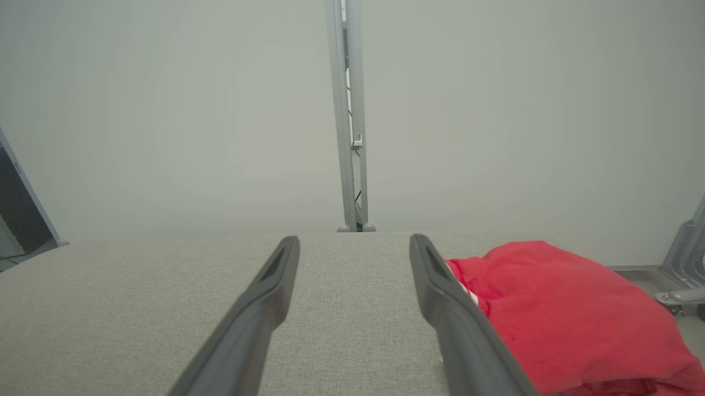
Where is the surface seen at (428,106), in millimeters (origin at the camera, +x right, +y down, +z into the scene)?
(184, -224, 694)

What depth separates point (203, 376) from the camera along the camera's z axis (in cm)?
5.2

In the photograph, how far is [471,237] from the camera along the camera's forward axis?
0.482m

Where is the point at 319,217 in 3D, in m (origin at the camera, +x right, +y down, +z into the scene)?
(-0.102, 0.060, 0.820)

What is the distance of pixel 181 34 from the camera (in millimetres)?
666

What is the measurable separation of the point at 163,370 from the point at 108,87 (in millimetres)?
792

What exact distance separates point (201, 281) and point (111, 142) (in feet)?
2.171

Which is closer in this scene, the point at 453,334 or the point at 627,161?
the point at 453,334

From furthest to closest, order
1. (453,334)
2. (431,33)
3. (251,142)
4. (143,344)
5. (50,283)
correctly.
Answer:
(251,142)
(431,33)
(50,283)
(143,344)
(453,334)

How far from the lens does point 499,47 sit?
636mm

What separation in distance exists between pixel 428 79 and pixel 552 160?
383 millimetres

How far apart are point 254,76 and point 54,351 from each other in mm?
634

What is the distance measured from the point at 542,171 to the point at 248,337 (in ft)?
2.773

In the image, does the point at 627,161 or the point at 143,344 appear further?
the point at 627,161

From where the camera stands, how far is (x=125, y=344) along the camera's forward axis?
0.285 m

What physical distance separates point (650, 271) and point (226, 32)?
1.359 meters

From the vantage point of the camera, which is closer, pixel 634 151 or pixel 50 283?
pixel 50 283

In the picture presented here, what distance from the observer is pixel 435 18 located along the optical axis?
63.0cm

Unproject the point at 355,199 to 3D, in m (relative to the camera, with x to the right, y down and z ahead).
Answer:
(0.008, 0.007, 0.820)

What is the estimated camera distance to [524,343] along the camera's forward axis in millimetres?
215

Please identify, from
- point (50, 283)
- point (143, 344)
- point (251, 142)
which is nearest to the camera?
point (143, 344)

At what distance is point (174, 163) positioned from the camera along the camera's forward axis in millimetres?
782

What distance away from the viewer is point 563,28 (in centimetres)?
61.0
